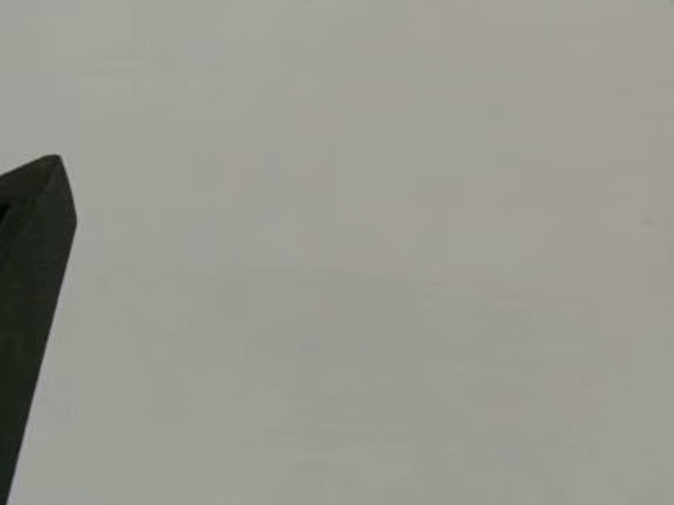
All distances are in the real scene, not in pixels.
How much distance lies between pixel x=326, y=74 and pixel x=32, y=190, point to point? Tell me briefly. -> roughly 41.9 centimetres
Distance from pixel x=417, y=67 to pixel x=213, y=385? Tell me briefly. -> They're about 21.5 centimetres apart.
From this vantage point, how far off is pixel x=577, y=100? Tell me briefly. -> Maybe 51.2 centimetres.
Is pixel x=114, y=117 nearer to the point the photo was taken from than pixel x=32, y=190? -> No
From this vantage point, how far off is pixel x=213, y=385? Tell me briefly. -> Around 38.1 centimetres.
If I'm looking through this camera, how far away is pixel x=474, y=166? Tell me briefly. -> Looks like 47.4 centimetres.
